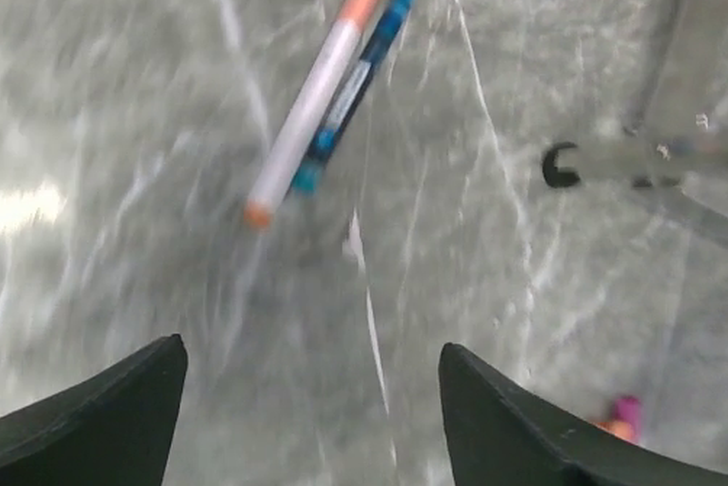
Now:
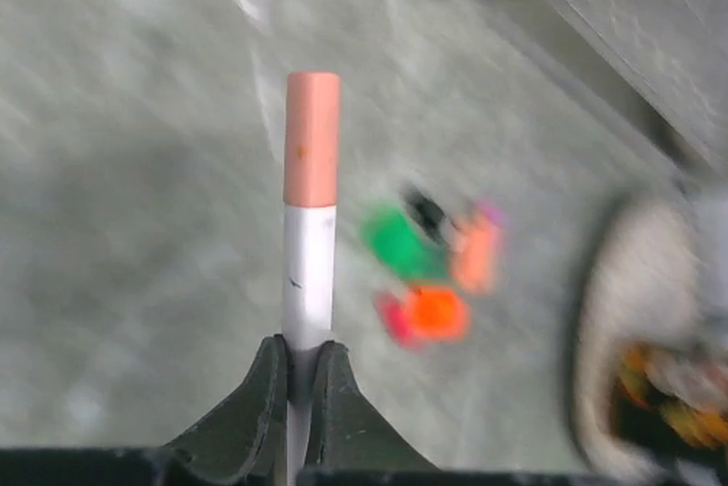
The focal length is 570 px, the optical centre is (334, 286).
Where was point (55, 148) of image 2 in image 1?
hidden
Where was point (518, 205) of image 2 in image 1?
[672, 391]
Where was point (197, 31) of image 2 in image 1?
[304, 287]
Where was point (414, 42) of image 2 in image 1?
[542, 246]
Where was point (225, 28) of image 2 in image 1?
[332, 278]
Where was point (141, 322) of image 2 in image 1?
out of view
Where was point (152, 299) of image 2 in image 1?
out of view
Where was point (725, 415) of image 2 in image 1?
out of view
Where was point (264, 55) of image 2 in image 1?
[371, 295]
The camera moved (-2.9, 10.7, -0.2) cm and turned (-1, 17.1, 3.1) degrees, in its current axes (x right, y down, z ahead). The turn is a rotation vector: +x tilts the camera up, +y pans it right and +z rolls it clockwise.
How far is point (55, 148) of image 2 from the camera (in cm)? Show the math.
In image 1: hidden, so can't triangulate
Estimated depth ≈ 21.0 cm
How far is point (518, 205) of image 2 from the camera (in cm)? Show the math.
In image 1: (672, 391)
Lens distortion: small
Corrected for the turn = (672, 391) rotated by (1, -17.1, -3.1) degrees = (475, 357)
Disparity in y = 357 − 205 = 152 px
Pixels from centre = 357 − 286 = 71 px
Depth = (focal length × move down − pixels from centre × move ahead) ÷ disparity = (570 × 10.7 − 71 × (-0.2)) ÷ 152 = (6099 − (-14.2)) ÷ 152 = 6113.2 ÷ 152 = 40.2 cm
